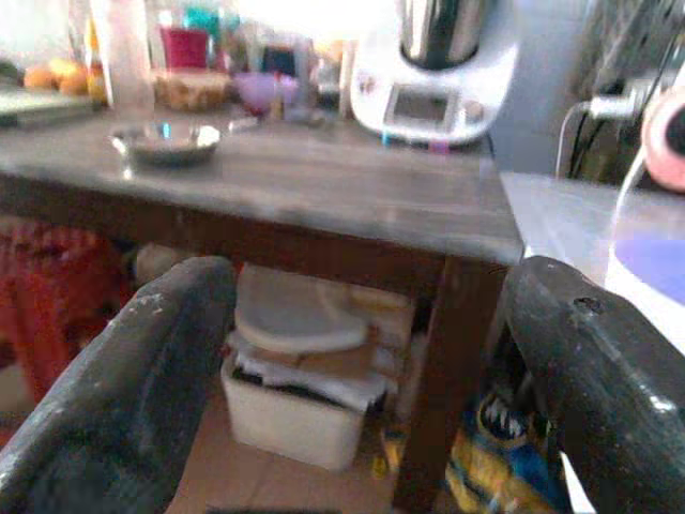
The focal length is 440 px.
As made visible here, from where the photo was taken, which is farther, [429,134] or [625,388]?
[429,134]

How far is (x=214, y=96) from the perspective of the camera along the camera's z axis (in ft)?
2.862

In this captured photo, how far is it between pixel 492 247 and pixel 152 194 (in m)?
0.360

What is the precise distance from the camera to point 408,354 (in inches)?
37.11

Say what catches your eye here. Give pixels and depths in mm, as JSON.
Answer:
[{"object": "white kitchen machine", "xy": [434, 75], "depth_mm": 769}]

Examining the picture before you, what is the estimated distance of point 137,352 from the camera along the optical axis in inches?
2.44

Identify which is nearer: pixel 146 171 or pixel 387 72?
pixel 146 171

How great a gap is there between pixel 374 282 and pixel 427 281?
0.196ft

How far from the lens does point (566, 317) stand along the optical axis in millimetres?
74

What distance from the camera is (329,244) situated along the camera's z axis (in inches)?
18.37

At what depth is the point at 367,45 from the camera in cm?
81.0

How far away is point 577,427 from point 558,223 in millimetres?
464

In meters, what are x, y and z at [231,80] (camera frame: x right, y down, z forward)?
(-0.239, -0.366, 0.894)

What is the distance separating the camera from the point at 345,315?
96.4 centimetres

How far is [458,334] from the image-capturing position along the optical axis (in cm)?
47.4

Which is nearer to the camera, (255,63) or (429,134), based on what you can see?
(429,134)

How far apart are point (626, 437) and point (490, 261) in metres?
0.374

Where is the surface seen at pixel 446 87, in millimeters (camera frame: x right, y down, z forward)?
(176, -298, 757)
